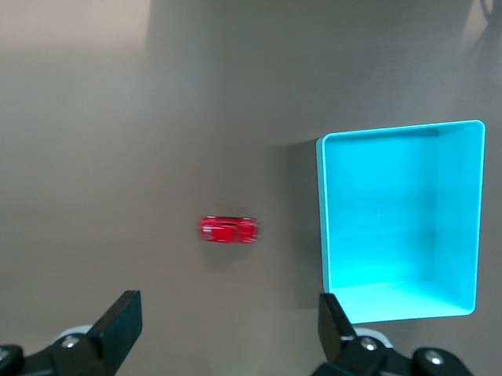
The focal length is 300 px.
I need to know whether the toy is too wide for fingers that open to 100 mm. Is it? No.
If the box at [321, 211] were picked up and set down at the toy, which way would it have moved across the image: left or right? left
